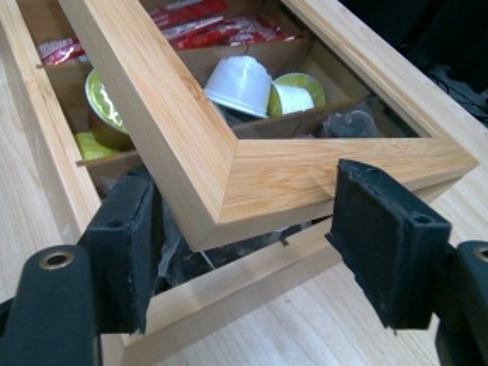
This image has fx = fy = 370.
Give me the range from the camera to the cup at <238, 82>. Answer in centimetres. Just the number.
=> 23.9
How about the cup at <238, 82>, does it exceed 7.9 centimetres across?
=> no
